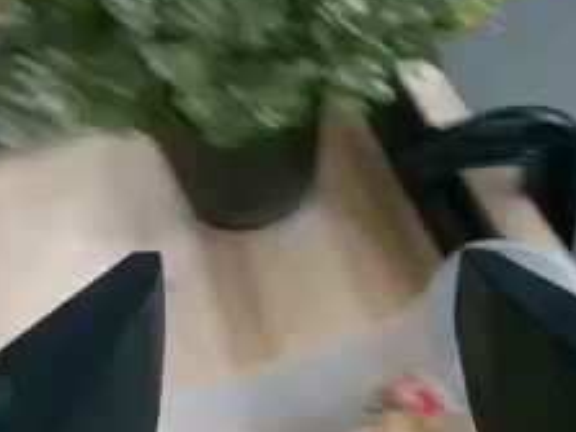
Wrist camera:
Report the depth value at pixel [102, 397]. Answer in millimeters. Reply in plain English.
Pixel [102, 397] has a depth from the camera of 73 mm.
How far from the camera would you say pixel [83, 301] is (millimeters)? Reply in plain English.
The distance from the camera to pixel [83, 301] comes out to 88 mm.
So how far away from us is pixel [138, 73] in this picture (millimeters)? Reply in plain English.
From the viewpoint of this photo, pixel [138, 73] is 234 mm away.
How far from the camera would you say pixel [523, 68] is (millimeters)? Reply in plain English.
The camera sees pixel [523, 68] at a depth of 1587 mm.
